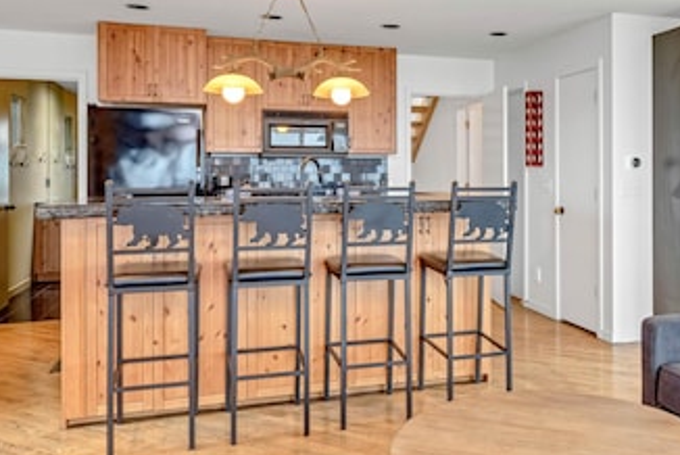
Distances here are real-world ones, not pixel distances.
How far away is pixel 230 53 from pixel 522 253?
3162mm

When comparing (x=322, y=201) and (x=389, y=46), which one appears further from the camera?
(x=389, y=46)

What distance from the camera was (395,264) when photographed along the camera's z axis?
3.59 metres

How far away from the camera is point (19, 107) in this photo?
772 centimetres

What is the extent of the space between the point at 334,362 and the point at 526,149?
3281 mm

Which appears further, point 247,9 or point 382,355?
point 247,9

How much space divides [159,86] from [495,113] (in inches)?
123

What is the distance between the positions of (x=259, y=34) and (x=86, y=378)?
3.43 m

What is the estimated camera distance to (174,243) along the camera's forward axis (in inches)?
130

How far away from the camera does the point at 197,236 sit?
376 centimetres

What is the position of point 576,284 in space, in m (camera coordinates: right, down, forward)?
(1.95, 0.47, 5.76)

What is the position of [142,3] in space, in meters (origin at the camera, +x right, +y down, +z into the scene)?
(-1.29, -1.50, 5.21)

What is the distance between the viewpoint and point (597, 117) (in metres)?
5.33

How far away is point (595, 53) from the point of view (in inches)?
211

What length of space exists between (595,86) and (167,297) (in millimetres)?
3511

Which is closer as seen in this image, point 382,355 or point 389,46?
point 382,355

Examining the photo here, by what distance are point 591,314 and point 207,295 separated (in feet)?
10.3

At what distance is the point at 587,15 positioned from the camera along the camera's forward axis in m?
5.22

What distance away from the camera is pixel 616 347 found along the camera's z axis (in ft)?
16.3

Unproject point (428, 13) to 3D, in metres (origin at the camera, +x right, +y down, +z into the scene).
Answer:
(0.65, -1.54, 5.27)

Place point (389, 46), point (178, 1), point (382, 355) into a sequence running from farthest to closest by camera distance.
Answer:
point (389, 46), point (178, 1), point (382, 355)

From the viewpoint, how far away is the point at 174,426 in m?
3.65

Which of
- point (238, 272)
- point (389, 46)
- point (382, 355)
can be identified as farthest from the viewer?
point (389, 46)
